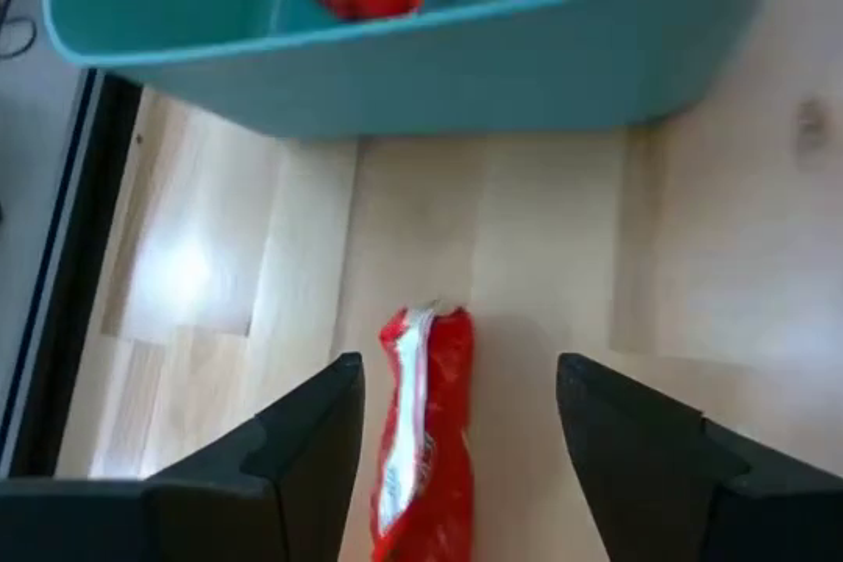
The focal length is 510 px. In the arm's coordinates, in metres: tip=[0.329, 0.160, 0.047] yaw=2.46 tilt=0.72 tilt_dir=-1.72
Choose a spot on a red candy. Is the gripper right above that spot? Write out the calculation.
Red candy: at (420, 430)
Going straight down, the gripper lands at: (518, 386)
Error right in the image ≈ -0.021 m
Error up in the image ≈ -0.012 m
Image right, in the arm's axes = (cos(yaw), sin(yaw)) = (cos(2.46), sin(2.46)) = (-0.777, 0.630)
Image up, in the arm's axes = (-sin(yaw), cos(yaw)) = (-0.630, -0.777)
Move = error right * image right + error up * image up = -0.021 * (-0.777, 0.630) + (-0.012) * (-0.630, -0.777) = (0.024, -0.004) m
Target = tip + move = (0.329, 0.160) + (0.024, -0.004) = (0.353, 0.156) m
Distance to move = sqrt(0.024^2 + (-0.004)^2) = 0.024 m
Lined up (within 0.02 m)? 0.024 >= 0.02, so no
